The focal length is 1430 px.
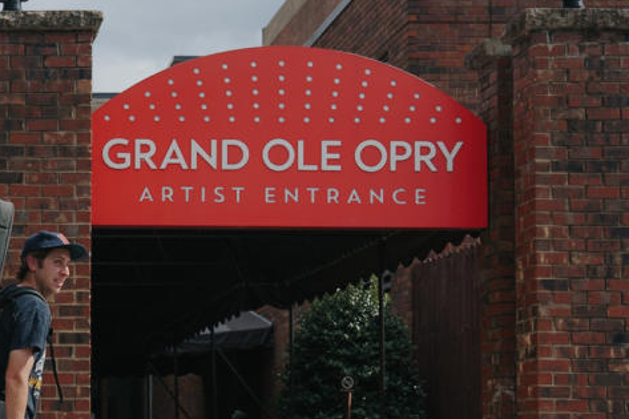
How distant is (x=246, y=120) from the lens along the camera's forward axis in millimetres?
9409

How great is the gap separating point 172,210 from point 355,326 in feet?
23.5

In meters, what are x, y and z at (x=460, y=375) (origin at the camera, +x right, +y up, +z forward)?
(1.56, -1.77, 15.14)

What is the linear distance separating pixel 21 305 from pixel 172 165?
3.41 meters

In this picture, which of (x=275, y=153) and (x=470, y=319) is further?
(x=470, y=319)

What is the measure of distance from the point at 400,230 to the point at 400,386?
5917mm

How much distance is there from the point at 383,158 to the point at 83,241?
2054mm

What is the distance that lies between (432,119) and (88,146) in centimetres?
229

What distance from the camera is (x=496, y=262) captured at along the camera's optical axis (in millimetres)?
9478

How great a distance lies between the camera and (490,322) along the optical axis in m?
9.55

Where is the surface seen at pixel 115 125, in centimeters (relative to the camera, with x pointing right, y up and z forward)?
(-128, 54, 925)

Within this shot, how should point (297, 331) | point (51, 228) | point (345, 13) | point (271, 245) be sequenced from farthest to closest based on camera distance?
point (345, 13)
point (297, 331)
point (271, 245)
point (51, 228)

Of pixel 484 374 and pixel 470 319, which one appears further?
pixel 470 319

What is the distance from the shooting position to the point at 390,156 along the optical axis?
951 cm

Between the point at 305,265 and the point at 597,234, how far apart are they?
4.99 metres

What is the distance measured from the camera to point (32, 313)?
19.5ft

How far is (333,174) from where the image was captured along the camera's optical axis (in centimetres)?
945

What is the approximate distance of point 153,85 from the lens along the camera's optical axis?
30.6 ft

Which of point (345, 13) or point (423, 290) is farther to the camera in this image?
point (345, 13)

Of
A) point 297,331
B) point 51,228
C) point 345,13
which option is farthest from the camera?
point 345,13

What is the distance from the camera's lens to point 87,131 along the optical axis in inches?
356

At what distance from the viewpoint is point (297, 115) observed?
372 inches

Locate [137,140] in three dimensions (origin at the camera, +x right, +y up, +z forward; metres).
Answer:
(-1.14, 0.45, 9.27)
